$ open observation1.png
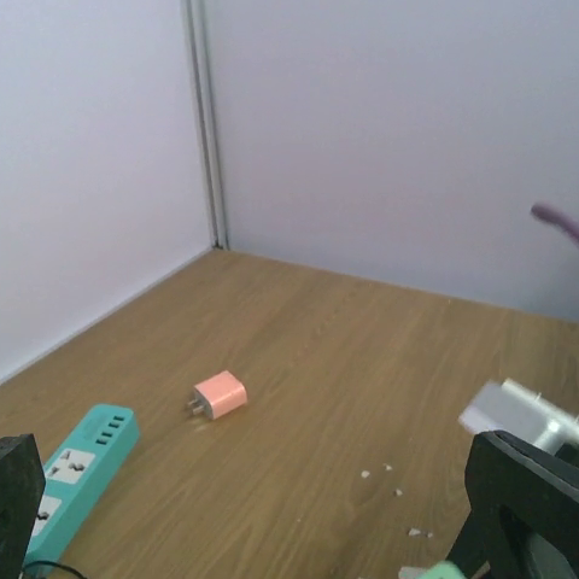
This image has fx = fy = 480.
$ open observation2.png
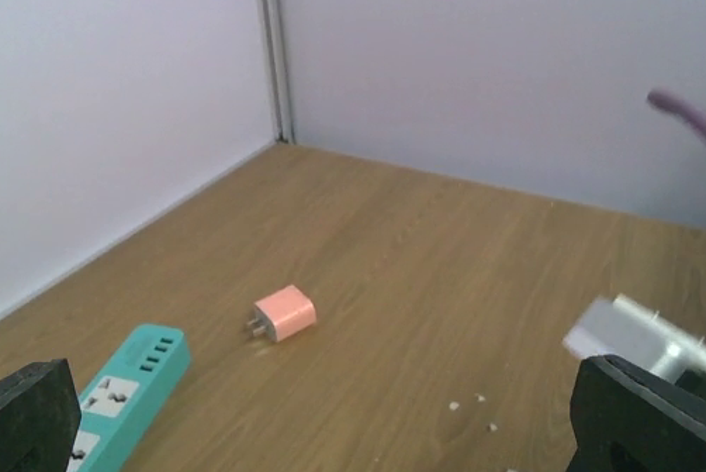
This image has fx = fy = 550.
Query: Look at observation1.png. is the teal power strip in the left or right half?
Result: Left
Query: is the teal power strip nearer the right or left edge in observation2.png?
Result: Left
